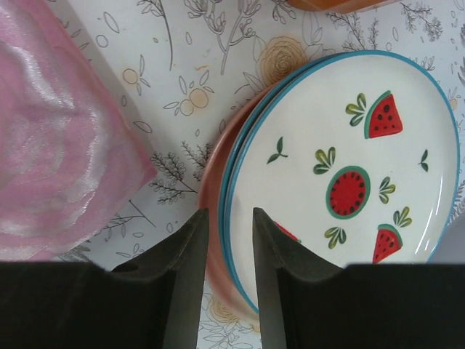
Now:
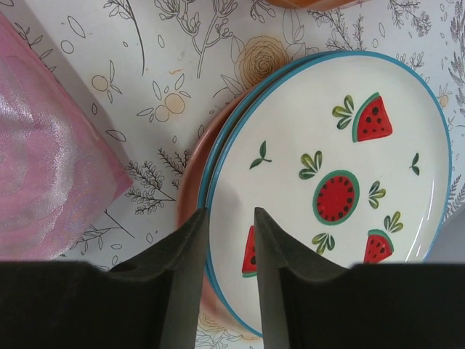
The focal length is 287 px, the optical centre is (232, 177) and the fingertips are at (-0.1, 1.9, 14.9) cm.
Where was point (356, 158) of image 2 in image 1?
[367, 154]
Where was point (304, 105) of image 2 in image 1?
[322, 102]
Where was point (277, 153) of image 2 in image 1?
[293, 148]
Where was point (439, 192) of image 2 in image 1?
[447, 190]
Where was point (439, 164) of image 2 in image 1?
[447, 162]
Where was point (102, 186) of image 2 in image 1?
[131, 174]
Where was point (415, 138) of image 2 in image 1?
[424, 135]
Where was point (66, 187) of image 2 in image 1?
[99, 173]
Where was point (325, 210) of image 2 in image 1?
[338, 204]
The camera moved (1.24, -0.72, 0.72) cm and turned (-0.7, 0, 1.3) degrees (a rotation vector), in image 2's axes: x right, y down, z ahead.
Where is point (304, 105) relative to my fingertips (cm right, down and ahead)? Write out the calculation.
In image 1: (322, 102)
Lens distortion: small
Without the rotation = (322, 102) rotated by (0.7, 0, -1.3) degrees = (321, 96)
Shift in x = 321 − 304 = 17 px
Pixels from centre = 321 − 232 = 89 px
Depth = (focal length × move right − pixels from centre × move ahead) ÷ shift = (287 × 1.24 − 89 × 0.72) ÷ 17 = (355.88 − 64.08) ÷ 17 = 291.8 ÷ 17 = 17.2 cm
Right of the camera = (x − centre x) × depth ÷ focal length = (304 − 232) × 17.2 ÷ 287 = 4.3 cm
Down from the camera = (y − centre y) × depth ÷ focal length = (105 − 177) × 17.2 ÷ 287 = -4.3 cm
Offset = (right, down, depth) − fingertips = (4.3, -4.3, 17.2) − (-0.1, 1.9, 14.9) = (4.4, -6.2, 2.3) cm
Is that point where the fingertips would close? no
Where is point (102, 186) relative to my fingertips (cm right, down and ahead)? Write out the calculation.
In image 1: (131, 174)
Lens distortion: small
Without the rotation = (131, 174) rotated by (0.7, 0, -1.3) degrees = (131, 173)
Shift in x = 131 − 102 = 29 px
Pixels from centre = 131 − 232 = -101 px
Depth = (focal length × move right − pixels from centre × move ahead) ÷ shift = (287 × 1.24 − (-101) × 0.72) ÷ 29 = (355.88 − (-72.72)) ÷ 29 = 428.6 ÷ 29 = 14.8 cm
Right of the camera = (x − centre x) × depth ÷ focal length = (102 − 232) × 14.8 ÷ 287 = -6.7 cm
Down from the camera = (y − centre y) × depth ÷ focal length = (186 − 177) × 14.8 ÷ 287 = 0.5 cm
Offset = (right, down, depth) − fingertips = (-6.7, 0.5, 14.8) − (-0.1, 1.9, 14.9) = (-6.6, -1.4, -0.1) cm
Is that point where the fingertips would close? no
